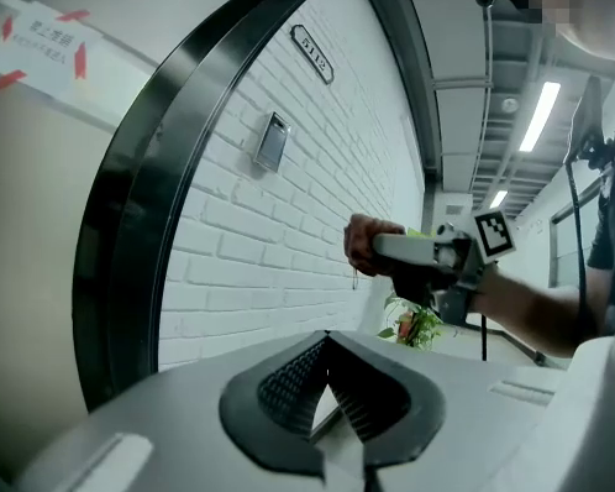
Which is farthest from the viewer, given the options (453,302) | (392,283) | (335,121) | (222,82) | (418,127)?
(418,127)

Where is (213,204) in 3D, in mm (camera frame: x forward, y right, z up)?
(386, -208, 89)

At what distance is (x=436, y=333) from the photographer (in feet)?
4.05

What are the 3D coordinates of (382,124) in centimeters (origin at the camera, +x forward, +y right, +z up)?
(112.5, 51.8, 88.0)

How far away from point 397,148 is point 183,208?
1.76 m

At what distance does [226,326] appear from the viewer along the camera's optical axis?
446 mm

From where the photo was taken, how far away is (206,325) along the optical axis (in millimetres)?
403

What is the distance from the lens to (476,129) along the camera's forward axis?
157.2 centimetres

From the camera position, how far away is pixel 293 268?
2.032ft

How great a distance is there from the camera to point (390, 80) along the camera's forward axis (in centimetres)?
123.6

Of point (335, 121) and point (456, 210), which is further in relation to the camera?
point (456, 210)

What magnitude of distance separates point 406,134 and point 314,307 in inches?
82.09

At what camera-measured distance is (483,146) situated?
209.2 cm

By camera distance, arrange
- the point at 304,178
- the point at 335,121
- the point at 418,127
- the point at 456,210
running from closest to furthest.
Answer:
the point at 304,178
the point at 335,121
the point at 418,127
the point at 456,210

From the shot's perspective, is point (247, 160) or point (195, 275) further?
point (247, 160)

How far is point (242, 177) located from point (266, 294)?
32.9 cm

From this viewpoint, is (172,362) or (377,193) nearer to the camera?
(172,362)

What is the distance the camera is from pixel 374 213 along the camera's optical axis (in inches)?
45.47

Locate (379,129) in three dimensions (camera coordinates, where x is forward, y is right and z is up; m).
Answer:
(1.086, 0.478, 0.803)

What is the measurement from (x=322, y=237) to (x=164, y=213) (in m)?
0.54

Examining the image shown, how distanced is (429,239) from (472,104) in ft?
8.24

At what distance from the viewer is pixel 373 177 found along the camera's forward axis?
1.07 metres

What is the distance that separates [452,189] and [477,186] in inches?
22.46
